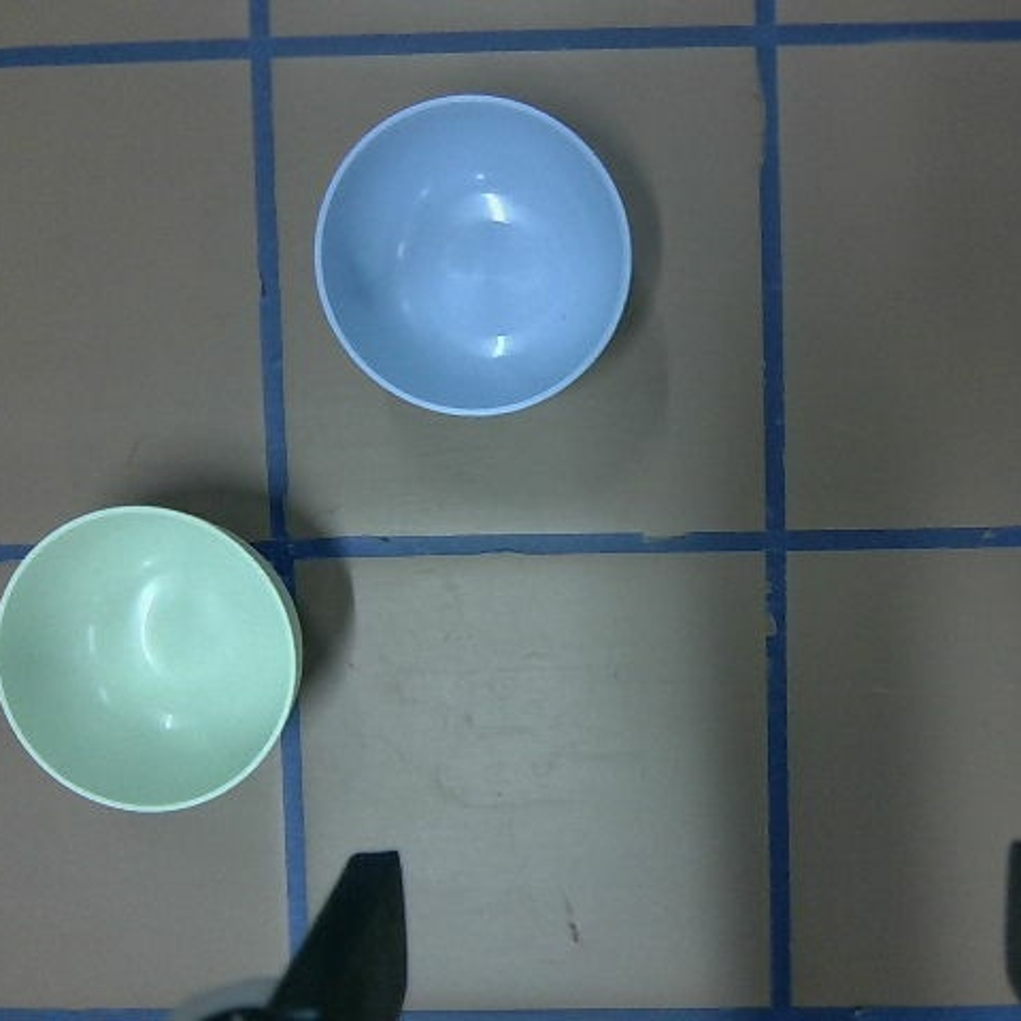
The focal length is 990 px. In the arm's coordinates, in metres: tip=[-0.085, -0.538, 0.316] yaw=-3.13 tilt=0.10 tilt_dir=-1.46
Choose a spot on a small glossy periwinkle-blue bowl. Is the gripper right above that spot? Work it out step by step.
Small glossy periwinkle-blue bowl: pixel (473, 239)
Where the gripper would land: (661, 620)
Error right in the picture: about -0.084 m
Error up in the picture: about 0.184 m
Picture right, in the arm's axes = (cos(yaw), sin(yaw)) = (cos(-3.13), sin(-3.13)) = (-1.000, -0.012)
Picture up, in the arm's axes = (-sin(yaw), cos(yaw)) = (0.012, -1.000)
Move = error right * picture right + error up * picture up = -0.084 * (-1.000, -0.012) + 0.184 * (0.012, -1.000) = (0.086, -0.183) m
Goal = tip + move = (-0.085, -0.538) + (0.086, -0.183) = (0.001, -0.721) m
Length of the move = sqrt(0.086^2 + (-0.183)^2) = 0.202 m
Lined up (within 0.02 m)? 0.202 >= 0.02, so no
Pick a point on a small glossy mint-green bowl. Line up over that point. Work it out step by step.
Small glossy mint-green bowl: pixel (145, 632)
Where the gripper would land: (661, 620)
Error right in the picture: about -0.252 m
Error up in the picture: about 0.001 m
Picture right, in the arm's axes = (cos(yaw), sin(yaw)) = (cos(-3.13), sin(-3.13)) = (-1.000, -0.012)
Picture up, in the arm's axes = (-sin(yaw), cos(yaw)) = (0.012, -1.000)
Move = error right * picture right + error up * picture up = -0.252 * (-1.000, -0.012) + 0.001 * (0.012, -1.000) = (0.252, 0.002) m
Goal = tip + move = (-0.085, -0.538) + (0.252, 0.002) = (0.167, -0.536) m
Length of the move = sqrt(0.252^2 + 0.002^2) = 0.252 m
Lined up before the move (within 0.02 m)? 0.252 >= 0.02, so no
